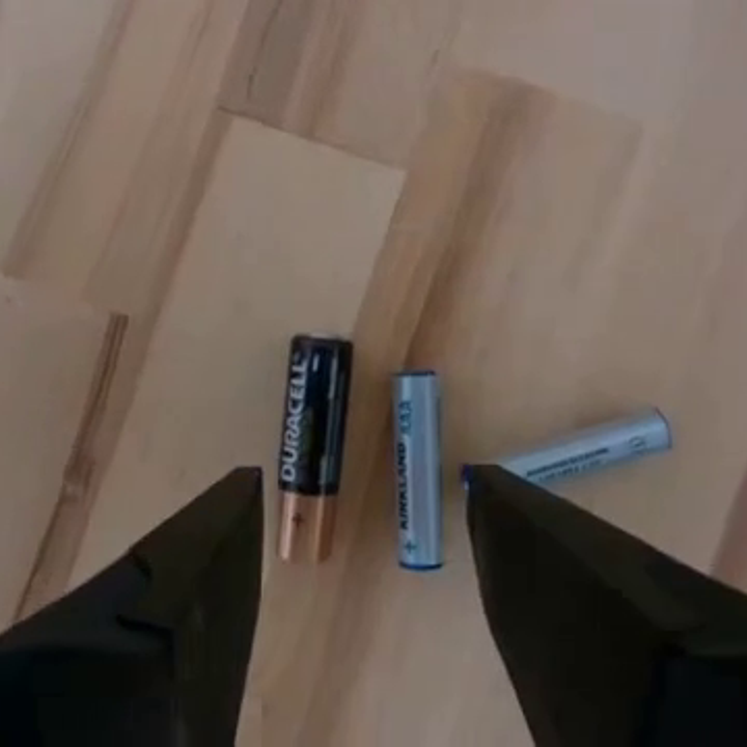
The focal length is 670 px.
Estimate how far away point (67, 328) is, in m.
0.15
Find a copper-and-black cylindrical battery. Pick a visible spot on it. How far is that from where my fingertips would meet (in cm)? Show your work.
Where the fingertips would meet: at (361, 497), depth ≈ 11.0 cm
Copper-and-black cylindrical battery: at (320, 366), depth ≈ 13.9 cm
Forward = object depth − fingertip depth = 13.9 − 11.0 = 2.9 cm
Right of the fingertips ≈ -0.6 cm
Down from the fingertips ≈ -2.2 cm
Distance = √(forward² + right² + down²) = √(2.9² + (-0.6)² + (-2.2)²) = 3.7 cm
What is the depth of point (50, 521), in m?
0.16
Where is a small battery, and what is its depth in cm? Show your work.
Pixel: (416, 393)
Opposite edges: (416, 372), (419, 569)
Apparent span = √((419 − 416)² + (569 − 372)²) = 197 px
True span ≈ 4.2 cm
Distance from the camera = focal length × true span / apparent span = 670 × 4.2 / 197 = 14.3 cm
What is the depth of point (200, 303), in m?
0.15
